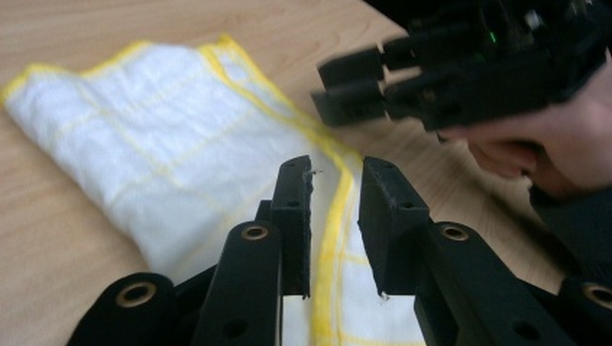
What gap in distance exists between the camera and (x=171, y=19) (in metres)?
0.261

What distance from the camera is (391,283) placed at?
0.080m

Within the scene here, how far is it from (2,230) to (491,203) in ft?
0.965

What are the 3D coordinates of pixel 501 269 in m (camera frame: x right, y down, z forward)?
(0.037, 0.018, 0.059)

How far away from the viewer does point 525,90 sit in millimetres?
139

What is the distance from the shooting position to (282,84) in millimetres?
252

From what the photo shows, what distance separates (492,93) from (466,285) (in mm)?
117

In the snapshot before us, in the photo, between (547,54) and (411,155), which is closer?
(547,54)

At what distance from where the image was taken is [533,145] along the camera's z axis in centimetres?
18.5

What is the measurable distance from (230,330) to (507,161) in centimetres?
20.1

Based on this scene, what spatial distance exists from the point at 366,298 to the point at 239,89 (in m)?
0.159

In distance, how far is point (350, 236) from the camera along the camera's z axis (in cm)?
17.8

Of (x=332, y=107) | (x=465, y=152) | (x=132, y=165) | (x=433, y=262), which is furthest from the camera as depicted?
(x=465, y=152)

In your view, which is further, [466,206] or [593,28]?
[466,206]

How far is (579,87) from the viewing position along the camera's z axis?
0.138 m

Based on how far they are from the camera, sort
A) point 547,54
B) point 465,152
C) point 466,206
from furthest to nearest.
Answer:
point 465,152 → point 466,206 → point 547,54

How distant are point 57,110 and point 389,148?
0.686 ft

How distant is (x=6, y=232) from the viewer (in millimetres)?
136

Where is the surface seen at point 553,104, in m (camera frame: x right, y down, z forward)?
(0.114, -0.031, 0.144)

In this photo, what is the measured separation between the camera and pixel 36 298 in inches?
4.93

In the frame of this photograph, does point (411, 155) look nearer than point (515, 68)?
No

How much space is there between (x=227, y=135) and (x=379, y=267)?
0.135m

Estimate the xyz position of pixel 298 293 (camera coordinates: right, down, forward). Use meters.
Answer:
(-0.002, 0.032, 0.084)
